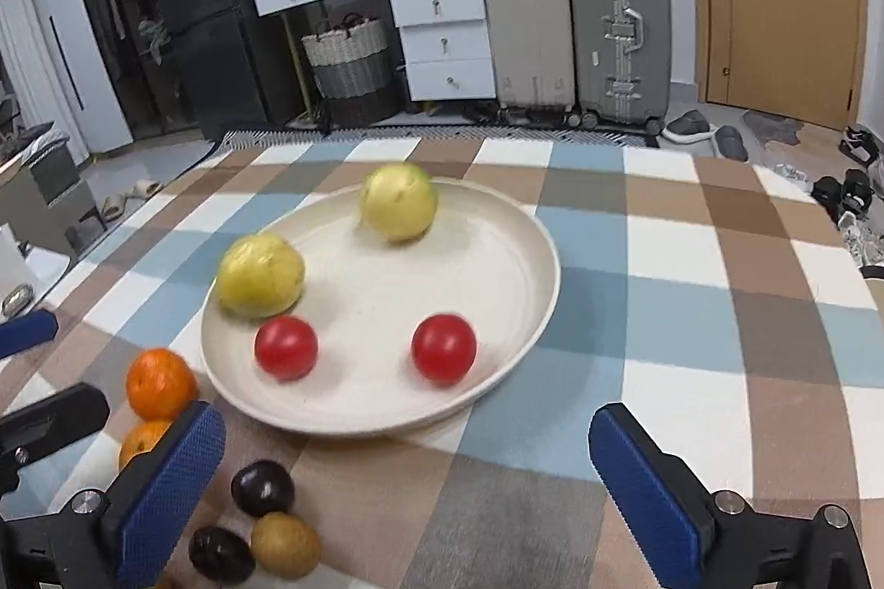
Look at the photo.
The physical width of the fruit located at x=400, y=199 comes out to 5.1 centimetres.
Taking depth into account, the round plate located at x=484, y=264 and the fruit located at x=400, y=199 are 6.8 centimetres apart.
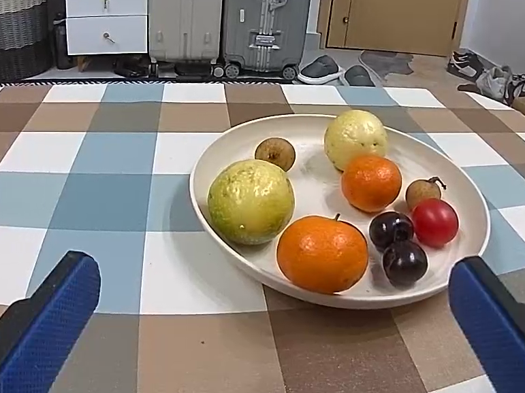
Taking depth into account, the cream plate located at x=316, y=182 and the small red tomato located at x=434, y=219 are 10.8 centimetres apart.
